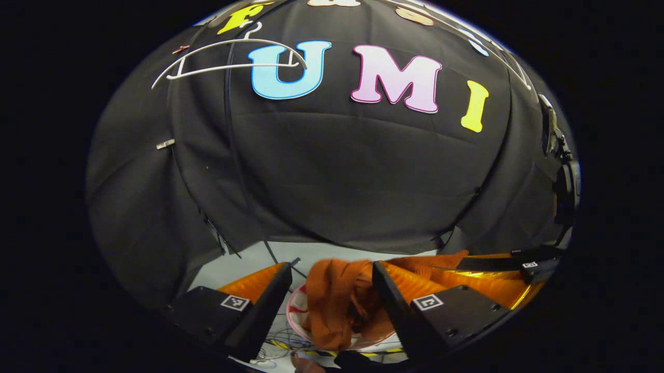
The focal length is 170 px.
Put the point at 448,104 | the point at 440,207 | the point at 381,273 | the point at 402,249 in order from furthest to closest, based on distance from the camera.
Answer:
1. the point at 402,249
2. the point at 440,207
3. the point at 448,104
4. the point at 381,273

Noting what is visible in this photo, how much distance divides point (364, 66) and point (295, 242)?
4.142 ft

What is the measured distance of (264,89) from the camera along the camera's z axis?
0.482m

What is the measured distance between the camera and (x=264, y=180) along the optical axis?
75.5 cm

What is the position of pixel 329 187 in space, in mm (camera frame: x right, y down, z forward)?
(-7, -15, 751)

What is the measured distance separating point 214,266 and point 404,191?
59.17 inches

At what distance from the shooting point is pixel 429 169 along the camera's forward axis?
2.018 ft

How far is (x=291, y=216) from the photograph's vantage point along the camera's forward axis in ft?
3.014

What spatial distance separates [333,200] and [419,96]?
64.4cm

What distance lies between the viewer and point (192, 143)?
0.577m

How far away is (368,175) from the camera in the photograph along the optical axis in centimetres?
69.4

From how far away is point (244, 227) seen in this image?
102.6cm

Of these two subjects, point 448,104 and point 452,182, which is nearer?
point 448,104

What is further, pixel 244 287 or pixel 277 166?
pixel 277 166

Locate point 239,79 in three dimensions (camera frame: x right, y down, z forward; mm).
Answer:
(-367, -508, 448)

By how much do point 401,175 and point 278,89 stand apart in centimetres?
63.9

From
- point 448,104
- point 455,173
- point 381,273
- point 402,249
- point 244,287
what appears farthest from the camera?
point 402,249

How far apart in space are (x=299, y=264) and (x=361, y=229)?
514mm

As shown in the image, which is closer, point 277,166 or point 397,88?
point 397,88

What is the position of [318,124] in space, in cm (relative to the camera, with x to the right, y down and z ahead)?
(-4.4, -27.6, 57.0)

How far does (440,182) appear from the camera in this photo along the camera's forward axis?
2.090 feet

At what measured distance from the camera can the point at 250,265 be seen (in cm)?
102.6

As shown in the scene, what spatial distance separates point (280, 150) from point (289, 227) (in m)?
0.589
